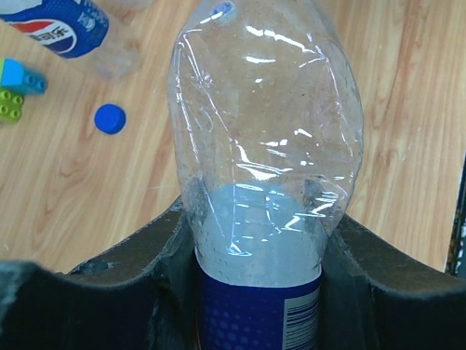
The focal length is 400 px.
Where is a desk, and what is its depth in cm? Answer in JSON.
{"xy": [419, 54], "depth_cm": 35.6}
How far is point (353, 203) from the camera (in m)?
0.340
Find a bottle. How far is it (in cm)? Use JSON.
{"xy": [265, 100], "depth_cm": 9.3}
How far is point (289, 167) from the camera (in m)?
0.092
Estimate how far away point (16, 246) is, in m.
0.409
